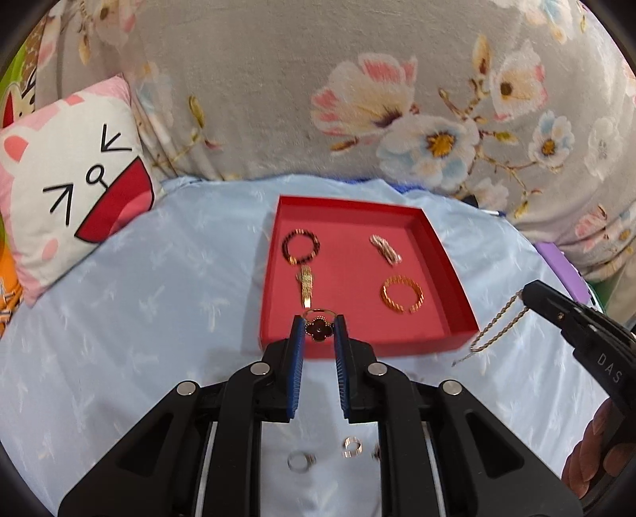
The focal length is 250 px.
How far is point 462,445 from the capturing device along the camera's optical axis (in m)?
0.040

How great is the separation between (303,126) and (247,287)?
1.000ft

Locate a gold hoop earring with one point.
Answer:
[352,446]

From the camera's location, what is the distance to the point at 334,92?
0.347 meters

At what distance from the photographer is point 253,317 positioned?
27.0 cm

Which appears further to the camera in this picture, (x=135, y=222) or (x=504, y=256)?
(x=504, y=256)

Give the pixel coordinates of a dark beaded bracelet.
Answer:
[301,247]

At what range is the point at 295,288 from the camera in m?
0.307

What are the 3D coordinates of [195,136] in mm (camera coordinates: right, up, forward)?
(-244, 242, 398)

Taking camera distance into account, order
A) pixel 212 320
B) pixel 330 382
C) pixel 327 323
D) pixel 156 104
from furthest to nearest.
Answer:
1. pixel 156 104
2. pixel 212 320
3. pixel 330 382
4. pixel 327 323

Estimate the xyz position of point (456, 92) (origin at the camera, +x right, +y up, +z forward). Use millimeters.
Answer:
(248, 299, 312)

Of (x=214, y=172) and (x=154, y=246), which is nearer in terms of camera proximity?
(x=154, y=246)

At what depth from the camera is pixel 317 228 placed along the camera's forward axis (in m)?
0.395

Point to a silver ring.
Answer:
[300, 462]

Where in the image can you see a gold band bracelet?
(402, 294)

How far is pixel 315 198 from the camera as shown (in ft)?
1.233

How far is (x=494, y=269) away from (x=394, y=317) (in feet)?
0.830

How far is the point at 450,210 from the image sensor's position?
1.543 feet

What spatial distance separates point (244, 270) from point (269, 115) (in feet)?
0.924

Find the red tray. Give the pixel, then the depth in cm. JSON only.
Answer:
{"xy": [457, 314], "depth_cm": 27.3}

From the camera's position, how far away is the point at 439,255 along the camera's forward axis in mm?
330

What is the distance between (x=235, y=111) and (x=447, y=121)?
15.64 inches

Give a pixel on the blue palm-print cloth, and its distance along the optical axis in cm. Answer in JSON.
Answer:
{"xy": [159, 302], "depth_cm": 25.9}
